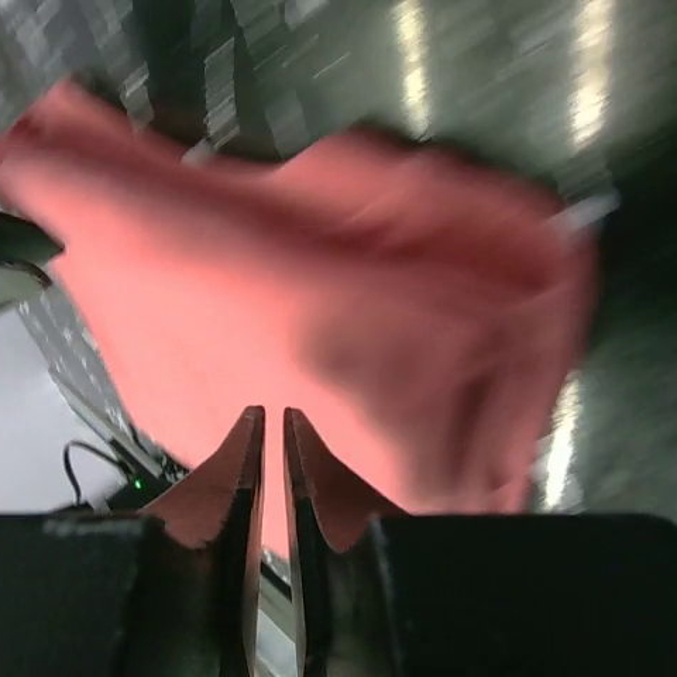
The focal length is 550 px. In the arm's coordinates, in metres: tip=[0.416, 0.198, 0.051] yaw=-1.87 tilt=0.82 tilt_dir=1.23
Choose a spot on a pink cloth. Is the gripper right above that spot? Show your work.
Pink cloth: at (373, 285)
Spot straight below the gripper: (325, 375)
Error right in the image ≈ 0.006 m
Error up in the image ≈ 0.034 m
Image right, in the arm's axes = (cos(yaw), sin(yaw)) = (cos(-1.87), sin(-1.87)) = (-0.295, -0.956)
Image up, in the arm's axes = (-sin(yaw), cos(yaw)) = (0.956, -0.295)
Move = error right × image right + error up × image up = 0.006 × (-0.295, -0.956) + 0.034 × (0.956, -0.295) = (0.031, -0.016) m
Goal = tip + move = (0.416, 0.198) + (0.031, -0.016) = (0.447, 0.182) m
Distance to move = √(0.031² + (-0.016)²) = 0.035 m
Lined up (within 0.02 m)? 0.035 ≥ 0.02, so no
